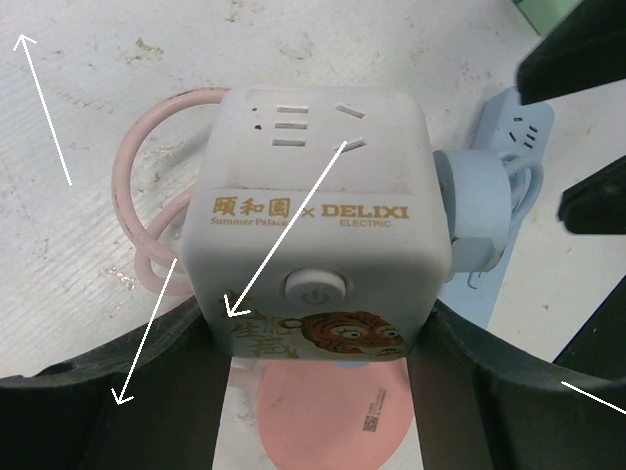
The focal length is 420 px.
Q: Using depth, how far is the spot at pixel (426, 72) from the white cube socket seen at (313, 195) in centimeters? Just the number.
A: 25.3
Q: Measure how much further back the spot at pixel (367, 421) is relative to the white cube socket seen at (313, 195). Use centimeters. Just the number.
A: 16.8
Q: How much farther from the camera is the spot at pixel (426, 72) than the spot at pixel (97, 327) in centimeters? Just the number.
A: 5.9
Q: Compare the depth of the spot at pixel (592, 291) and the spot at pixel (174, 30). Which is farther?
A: spot at pixel (592, 291)
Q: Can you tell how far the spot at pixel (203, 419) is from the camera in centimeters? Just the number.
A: 11.4
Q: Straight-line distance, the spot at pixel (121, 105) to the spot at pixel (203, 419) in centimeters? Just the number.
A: 20.0
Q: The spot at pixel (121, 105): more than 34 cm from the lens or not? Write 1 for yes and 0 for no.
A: 0
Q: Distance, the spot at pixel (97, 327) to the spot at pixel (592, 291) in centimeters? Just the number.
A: 36.6
